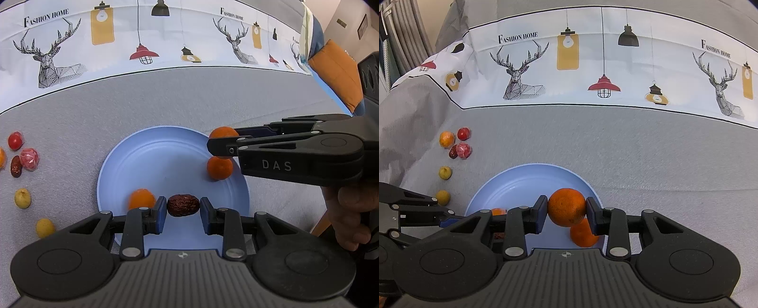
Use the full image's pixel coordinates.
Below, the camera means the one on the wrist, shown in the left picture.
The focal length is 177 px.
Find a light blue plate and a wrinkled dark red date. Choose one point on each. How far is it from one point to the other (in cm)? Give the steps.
Light blue plate: pixel (151, 161), depth ≈ 24.6 cm
Wrinkled dark red date: pixel (182, 204), depth ≈ 14.1 cm
Offset across the image ≈ 5.6 cm
Depth offset = 24.6 − 14.1 = 10.5 cm
Distance = √(offset across the image² + depth offset²) = √(5.6² + 10.5²) = 11.9 cm
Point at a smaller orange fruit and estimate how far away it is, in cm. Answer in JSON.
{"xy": [140, 199], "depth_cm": 18.7}
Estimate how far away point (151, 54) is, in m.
0.402
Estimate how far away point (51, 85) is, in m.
0.280
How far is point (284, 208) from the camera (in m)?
0.261
